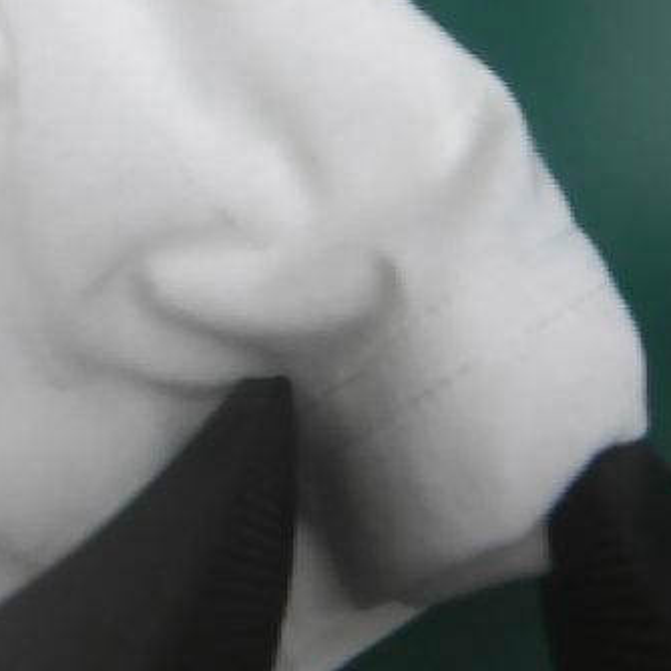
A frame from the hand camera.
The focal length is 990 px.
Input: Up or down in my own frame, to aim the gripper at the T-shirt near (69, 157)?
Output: Up.
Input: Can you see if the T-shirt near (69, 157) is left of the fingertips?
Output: yes
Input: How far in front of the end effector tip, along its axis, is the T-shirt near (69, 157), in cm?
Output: Approximately 0.7 cm.
